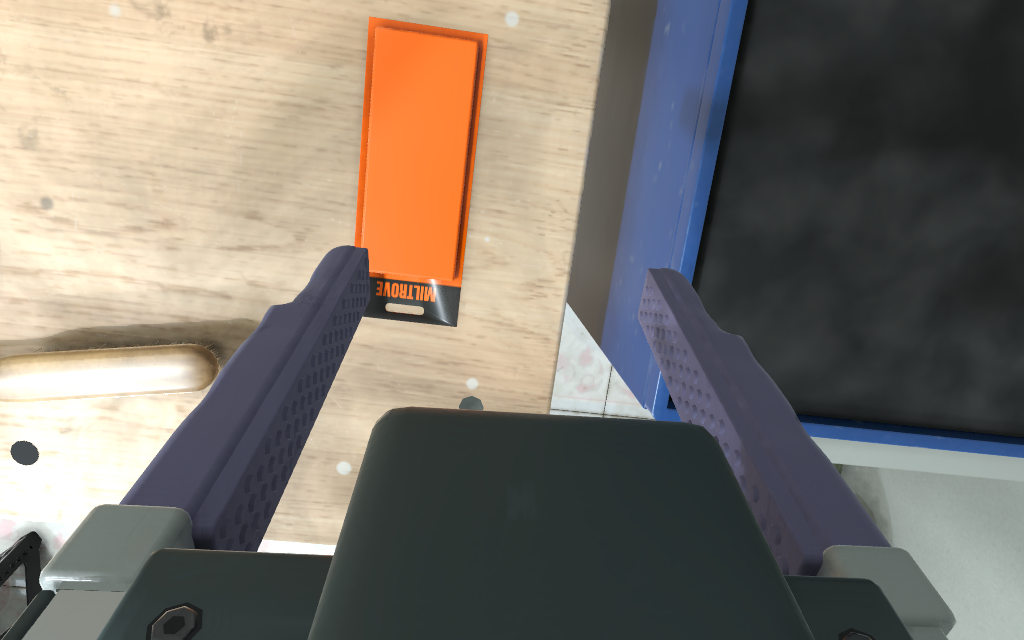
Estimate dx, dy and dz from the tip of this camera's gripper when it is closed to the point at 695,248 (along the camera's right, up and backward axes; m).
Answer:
(0.096, 0.026, -0.122)

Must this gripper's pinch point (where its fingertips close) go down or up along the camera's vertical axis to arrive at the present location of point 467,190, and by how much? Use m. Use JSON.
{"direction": "up", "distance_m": 0.073}

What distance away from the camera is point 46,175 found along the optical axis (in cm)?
35.1

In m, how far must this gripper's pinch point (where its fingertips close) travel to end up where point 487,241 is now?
0.210

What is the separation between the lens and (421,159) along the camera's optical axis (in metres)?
0.354

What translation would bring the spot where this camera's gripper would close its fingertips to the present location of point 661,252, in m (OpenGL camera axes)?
(0.087, 0.028, -0.156)

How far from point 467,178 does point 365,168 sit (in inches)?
2.55

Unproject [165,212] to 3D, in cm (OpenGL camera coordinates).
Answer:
(-22.1, 6.8, -36.0)

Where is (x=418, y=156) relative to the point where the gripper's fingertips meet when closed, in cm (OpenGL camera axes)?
(-5.7, 9.1, -18.5)

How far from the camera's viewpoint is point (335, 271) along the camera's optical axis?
145 mm

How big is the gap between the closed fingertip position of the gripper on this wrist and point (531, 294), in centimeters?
21.5

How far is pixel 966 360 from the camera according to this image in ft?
1.058

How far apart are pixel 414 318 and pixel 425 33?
17.7 centimetres

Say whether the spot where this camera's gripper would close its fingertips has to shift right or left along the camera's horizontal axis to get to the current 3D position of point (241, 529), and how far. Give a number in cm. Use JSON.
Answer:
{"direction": "left", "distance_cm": 3.9}

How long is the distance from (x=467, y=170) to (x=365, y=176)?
2.56 inches

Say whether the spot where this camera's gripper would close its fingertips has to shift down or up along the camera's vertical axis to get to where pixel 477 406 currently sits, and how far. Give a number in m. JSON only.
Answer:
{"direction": "down", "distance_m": 0.019}

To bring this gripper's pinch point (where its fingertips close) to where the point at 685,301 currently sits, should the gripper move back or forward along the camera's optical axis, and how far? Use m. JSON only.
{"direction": "back", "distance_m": 0.021}

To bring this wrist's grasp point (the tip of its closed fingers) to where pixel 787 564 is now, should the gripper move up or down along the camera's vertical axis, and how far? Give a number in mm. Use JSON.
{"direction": "down", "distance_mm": 47}

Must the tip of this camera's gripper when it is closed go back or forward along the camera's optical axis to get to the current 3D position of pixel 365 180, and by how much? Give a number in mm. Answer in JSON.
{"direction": "forward", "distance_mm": 188}

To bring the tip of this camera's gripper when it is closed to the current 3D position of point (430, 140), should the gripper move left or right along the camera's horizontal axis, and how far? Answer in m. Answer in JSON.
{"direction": "left", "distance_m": 0.049}
